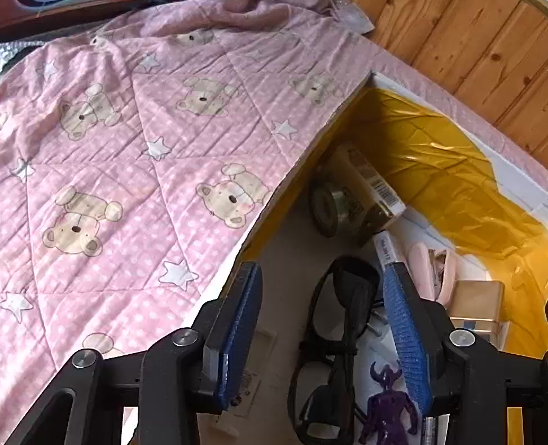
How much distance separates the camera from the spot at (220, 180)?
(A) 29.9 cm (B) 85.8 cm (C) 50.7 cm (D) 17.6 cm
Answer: A
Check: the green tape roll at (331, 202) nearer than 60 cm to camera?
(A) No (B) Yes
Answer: B
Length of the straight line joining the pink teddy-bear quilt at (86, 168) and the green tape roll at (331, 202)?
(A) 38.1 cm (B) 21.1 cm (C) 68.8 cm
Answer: B
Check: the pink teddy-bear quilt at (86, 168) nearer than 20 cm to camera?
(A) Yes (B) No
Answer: B
